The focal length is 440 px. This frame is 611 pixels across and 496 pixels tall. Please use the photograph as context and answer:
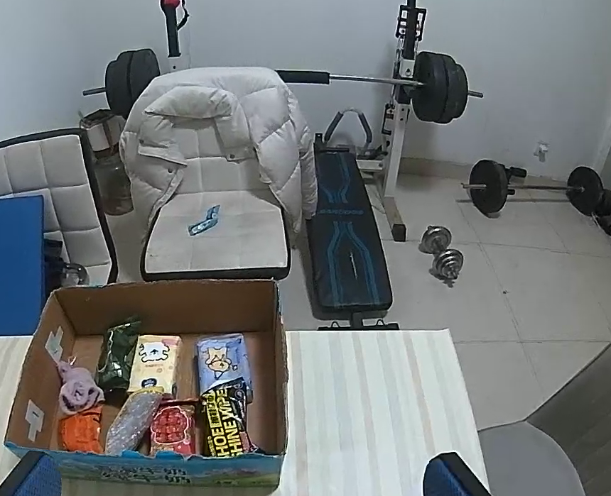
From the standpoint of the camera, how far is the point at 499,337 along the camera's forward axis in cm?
160.2

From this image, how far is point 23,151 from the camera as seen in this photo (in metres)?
0.996

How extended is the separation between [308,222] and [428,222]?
2.248 feet

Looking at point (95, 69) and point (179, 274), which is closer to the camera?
point (179, 274)

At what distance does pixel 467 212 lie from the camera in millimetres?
2208

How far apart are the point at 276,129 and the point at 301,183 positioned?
0.221 metres

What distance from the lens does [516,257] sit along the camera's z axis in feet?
6.488

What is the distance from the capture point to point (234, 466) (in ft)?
1.389

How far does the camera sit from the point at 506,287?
1819 mm

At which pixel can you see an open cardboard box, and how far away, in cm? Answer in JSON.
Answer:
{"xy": [280, 367], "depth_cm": 52.3}

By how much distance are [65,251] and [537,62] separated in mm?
2394

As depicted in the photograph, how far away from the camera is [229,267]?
1222 mm

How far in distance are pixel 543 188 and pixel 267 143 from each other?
6.284ft

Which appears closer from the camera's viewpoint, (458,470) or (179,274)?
(458,470)

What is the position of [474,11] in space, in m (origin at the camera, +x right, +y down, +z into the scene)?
(0.871, -1.207, 1.853)

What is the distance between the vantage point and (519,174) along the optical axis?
2.390 metres

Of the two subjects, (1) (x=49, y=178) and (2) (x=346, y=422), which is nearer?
(2) (x=346, y=422)

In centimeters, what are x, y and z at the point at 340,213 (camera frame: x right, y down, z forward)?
(14.6, -14.2, 181.2)
